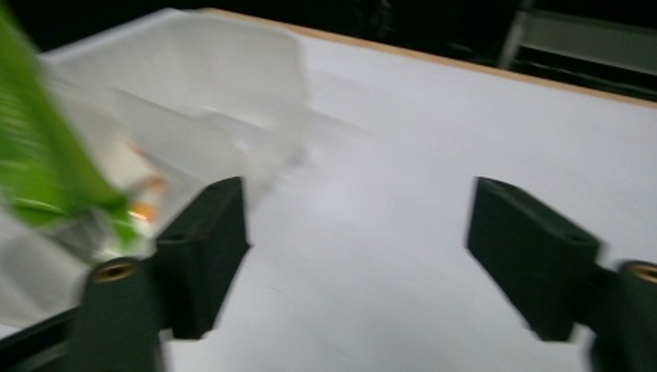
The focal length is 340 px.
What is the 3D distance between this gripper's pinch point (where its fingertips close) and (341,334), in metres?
0.102

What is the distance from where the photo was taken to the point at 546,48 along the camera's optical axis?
1387 mm

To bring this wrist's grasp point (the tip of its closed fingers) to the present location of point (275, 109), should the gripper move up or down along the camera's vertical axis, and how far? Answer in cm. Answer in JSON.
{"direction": "up", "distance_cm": 7.4}

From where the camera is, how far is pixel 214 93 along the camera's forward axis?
0.327m

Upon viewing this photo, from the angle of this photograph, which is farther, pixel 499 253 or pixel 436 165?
pixel 436 165

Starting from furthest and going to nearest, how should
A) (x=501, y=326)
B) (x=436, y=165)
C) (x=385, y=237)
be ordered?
(x=436, y=165)
(x=385, y=237)
(x=501, y=326)

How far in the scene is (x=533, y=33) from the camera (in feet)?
4.508

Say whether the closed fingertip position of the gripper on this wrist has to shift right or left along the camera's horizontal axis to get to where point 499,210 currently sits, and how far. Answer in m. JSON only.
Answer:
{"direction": "right", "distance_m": 0.034}

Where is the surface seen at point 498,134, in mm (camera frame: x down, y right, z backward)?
(-47, 154, -304)

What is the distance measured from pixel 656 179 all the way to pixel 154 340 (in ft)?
1.160

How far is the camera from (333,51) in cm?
43.2

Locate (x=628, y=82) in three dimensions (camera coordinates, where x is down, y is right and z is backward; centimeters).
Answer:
(-40.8, 119.3, -132.9)

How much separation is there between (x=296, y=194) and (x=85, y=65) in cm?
17.3

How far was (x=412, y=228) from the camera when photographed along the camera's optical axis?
0.759 feet

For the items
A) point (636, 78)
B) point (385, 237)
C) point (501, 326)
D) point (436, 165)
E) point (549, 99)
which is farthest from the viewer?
point (636, 78)

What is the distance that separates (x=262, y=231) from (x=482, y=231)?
0.166m

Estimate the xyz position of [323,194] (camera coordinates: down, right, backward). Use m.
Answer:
(0.007, -0.004, -0.255)

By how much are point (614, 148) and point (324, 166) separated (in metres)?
0.251

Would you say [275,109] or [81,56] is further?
[275,109]

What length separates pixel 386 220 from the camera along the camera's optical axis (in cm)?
23.7

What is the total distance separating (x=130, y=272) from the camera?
62mm

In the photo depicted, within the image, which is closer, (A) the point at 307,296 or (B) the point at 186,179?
(A) the point at 307,296

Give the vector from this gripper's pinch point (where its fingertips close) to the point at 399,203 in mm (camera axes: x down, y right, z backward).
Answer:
(7, 43, -135)

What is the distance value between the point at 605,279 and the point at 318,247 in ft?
0.556

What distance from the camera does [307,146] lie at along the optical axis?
29.5 cm

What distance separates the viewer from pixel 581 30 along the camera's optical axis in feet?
4.247

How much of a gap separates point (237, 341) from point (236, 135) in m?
0.188
